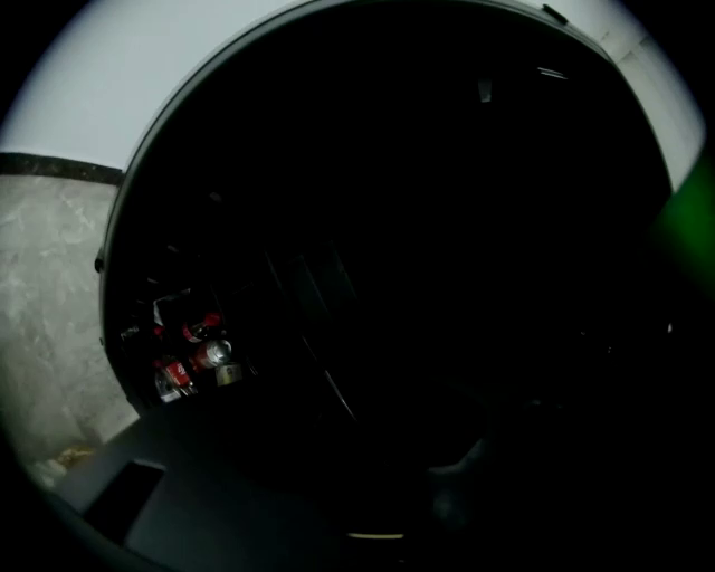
Depth reading at point 308,278? Write numbers in words.
=> Thirty-three centimetres.
Where along the depth axis is point 306,302, counting from the camera? Write numbers in words.
=> Thirty-three centimetres.
Camera-to-point 238,370 range? Write numbers in words.
=> Thirty-four centimetres.
Compute the norm of the vector from point 297,257 to point 213,360. Write numbers in words.
=> Twenty-eight centimetres.
